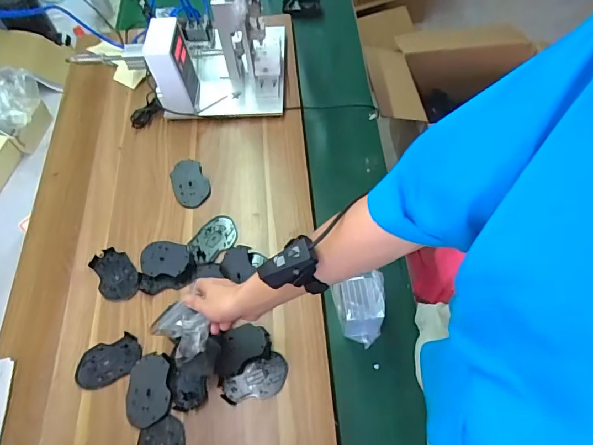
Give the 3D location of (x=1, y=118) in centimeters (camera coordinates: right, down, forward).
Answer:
(-70.0, -24.5, 101.7)

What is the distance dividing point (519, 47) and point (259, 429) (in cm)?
179.9

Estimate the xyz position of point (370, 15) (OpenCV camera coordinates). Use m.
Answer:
(0.340, -0.955, 1.980)

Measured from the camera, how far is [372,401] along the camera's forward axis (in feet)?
2.399

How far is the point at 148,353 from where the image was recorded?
75.2cm

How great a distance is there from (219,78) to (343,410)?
80.2 centimetres

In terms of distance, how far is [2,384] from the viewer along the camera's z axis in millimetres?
747

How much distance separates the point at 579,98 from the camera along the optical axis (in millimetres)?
263

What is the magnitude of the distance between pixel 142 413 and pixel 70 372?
0.163 m

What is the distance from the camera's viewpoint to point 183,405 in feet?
2.331

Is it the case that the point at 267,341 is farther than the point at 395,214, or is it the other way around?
the point at 267,341

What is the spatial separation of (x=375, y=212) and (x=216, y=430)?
1.535ft

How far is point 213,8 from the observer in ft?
2.934

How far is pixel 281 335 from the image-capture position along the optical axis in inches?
29.57

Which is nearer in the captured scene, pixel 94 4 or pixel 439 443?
pixel 439 443

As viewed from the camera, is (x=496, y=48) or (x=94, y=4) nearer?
(x=94, y=4)

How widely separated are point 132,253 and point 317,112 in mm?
528

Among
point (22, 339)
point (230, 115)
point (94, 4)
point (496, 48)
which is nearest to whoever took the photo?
point (22, 339)

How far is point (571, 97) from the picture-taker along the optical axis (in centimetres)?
27.0

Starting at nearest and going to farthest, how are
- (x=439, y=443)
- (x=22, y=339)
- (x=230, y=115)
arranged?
(x=439, y=443) < (x=22, y=339) < (x=230, y=115)

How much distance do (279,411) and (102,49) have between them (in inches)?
40.46

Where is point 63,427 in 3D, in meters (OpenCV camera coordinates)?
(-0.382, 0.336, 0.702)

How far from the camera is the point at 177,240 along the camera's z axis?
2.883ft
